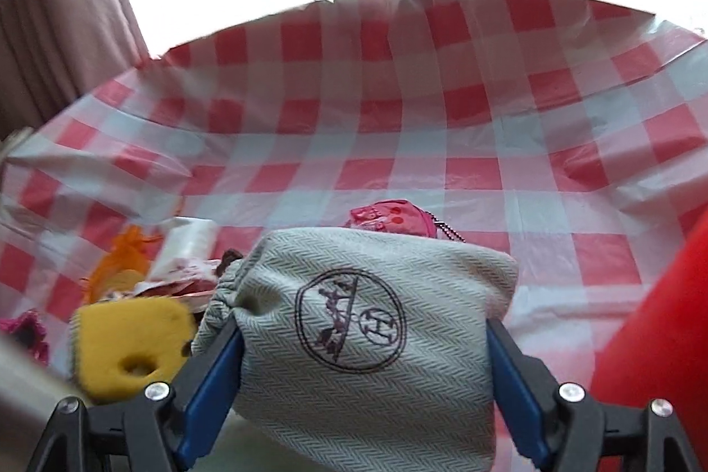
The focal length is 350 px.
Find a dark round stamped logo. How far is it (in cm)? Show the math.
Position in the image: (349, 316)
Endpoints: (295, 320), (405, 320)
Size in the image = 405 - 295 = 110 px
Actual size: about 3.3 cm
Depth = focal length * actual size / size in the image = 350 * 3.3 / 110 = 10.5 cm
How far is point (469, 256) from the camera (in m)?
0.115
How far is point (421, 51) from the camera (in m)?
0.381
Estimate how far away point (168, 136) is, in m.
0.442
